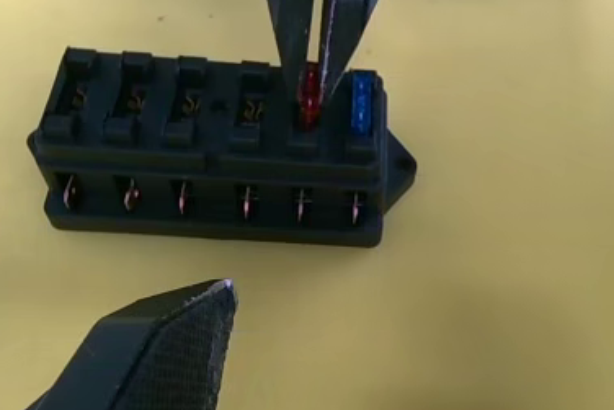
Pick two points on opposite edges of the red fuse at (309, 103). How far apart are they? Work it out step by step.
Actual size ≈ 1.7 cm
Edges: (309, 62), (309, 129)
Size in pixels = 129 - 62 = 67 px
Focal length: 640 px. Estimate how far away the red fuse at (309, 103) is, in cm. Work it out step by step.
Depth = focal length · actual size / size in pixels = 640 · 1.7 / 67 = 16.2 cm
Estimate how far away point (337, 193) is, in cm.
17.4
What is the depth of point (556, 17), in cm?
24.7
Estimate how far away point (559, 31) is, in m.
0.243
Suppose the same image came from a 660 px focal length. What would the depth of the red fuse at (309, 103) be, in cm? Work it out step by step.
Depth = focal length · actual size / size in pixels = 660 · 1.7 / 67 = 16.7 cm
